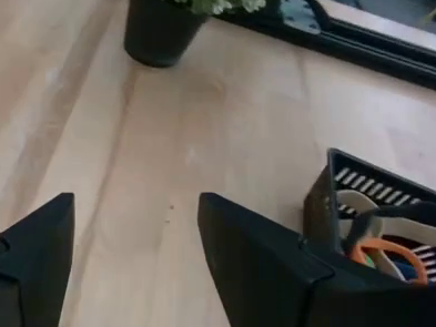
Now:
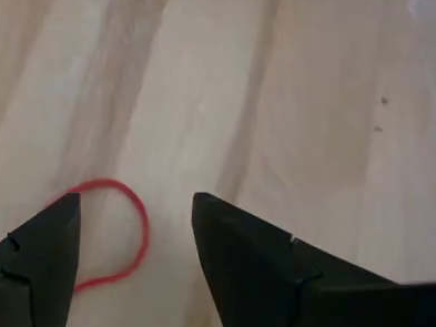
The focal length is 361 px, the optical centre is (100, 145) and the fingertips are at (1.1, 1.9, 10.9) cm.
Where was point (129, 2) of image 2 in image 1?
[33, 149]
